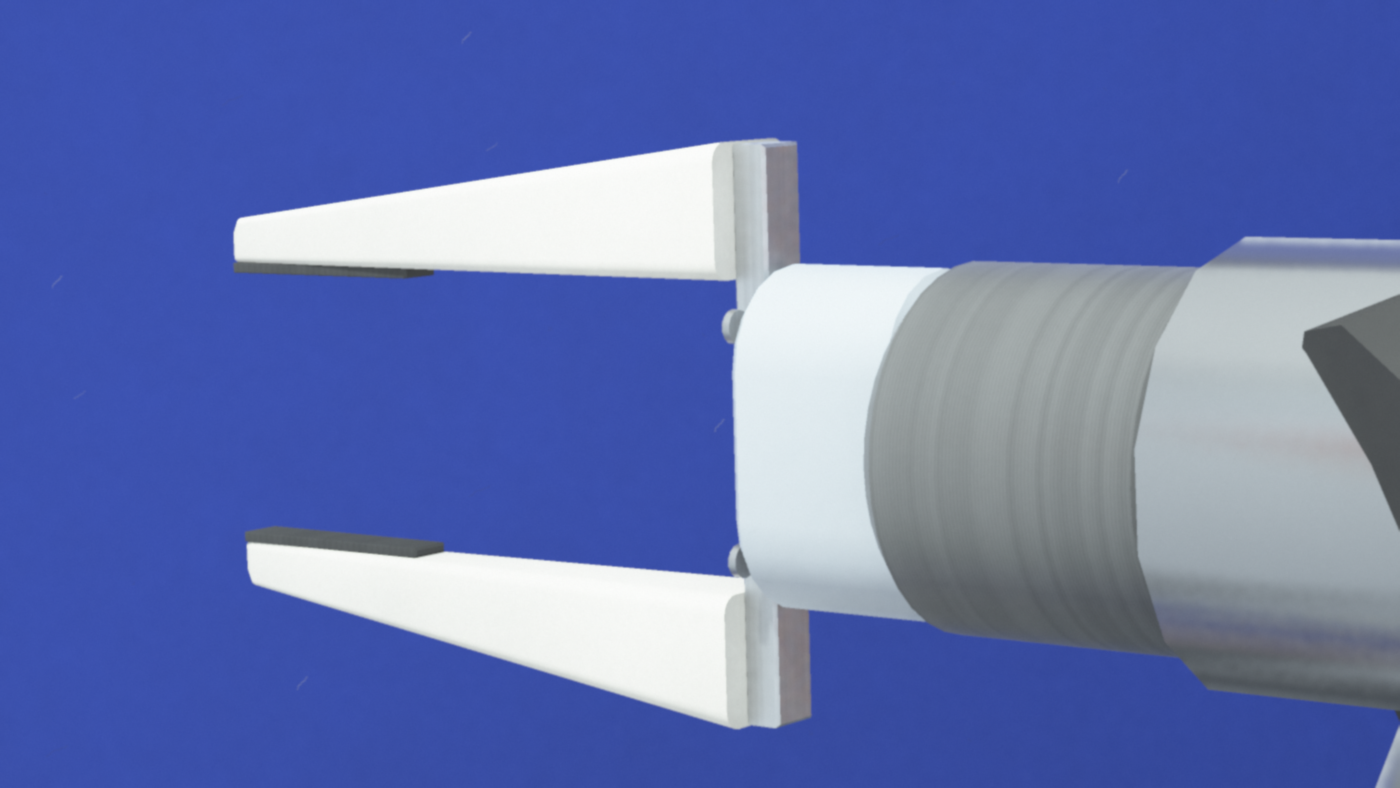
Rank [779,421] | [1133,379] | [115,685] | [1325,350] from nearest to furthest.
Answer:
[1325,350] < [1133,379] < [779,421] < [115,685]

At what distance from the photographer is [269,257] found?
577mm

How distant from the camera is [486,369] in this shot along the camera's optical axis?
158.9 cm

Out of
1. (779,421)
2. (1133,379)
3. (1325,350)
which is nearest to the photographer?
(1325,350)

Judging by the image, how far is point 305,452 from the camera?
1.581 metres

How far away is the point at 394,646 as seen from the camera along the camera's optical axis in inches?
61.40

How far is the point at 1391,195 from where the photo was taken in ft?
5.266

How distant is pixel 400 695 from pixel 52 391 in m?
0.209

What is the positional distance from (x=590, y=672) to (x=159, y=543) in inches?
41.57

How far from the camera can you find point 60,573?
1569mm

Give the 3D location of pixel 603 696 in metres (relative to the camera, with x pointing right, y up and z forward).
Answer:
(-0.042, -0.132, 1.553)

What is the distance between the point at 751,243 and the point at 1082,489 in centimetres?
7.8

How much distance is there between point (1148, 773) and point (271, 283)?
446 mm

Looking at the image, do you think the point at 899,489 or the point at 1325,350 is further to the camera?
the point at 899,489

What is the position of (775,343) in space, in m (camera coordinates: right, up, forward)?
(0.011, 0.007, 0.503)

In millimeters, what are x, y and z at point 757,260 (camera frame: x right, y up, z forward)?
(8, 19, 516)

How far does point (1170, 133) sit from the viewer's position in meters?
1.613

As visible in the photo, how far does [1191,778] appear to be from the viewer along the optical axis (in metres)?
1.542

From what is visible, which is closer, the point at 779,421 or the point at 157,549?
the point at 779,421

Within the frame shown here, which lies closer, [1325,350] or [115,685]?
[1325,350]

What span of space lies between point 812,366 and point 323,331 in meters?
1.111

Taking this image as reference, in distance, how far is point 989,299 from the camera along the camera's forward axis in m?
0.481

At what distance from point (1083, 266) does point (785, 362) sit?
0.045m
